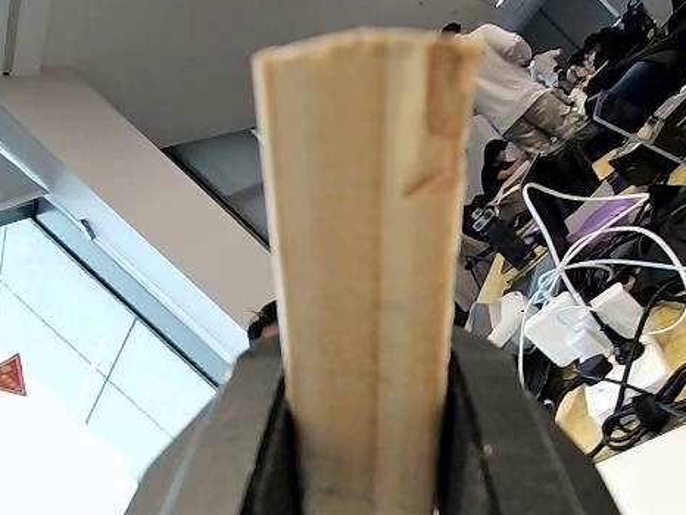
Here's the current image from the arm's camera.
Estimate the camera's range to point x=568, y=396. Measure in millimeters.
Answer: Roughly 563 mm.
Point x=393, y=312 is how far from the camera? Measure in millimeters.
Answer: Roughly 62 mm.
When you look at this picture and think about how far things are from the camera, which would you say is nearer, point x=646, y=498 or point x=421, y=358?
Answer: Point x=421, y=358.
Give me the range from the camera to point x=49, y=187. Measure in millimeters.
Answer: Roughly 1951 mm.
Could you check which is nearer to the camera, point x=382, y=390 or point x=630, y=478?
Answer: Point x=382, y=390.
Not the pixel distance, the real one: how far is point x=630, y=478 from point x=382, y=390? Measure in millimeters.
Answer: Roughly 438 mm.
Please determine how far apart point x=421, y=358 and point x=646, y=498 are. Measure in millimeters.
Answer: Roughly 415 mm.
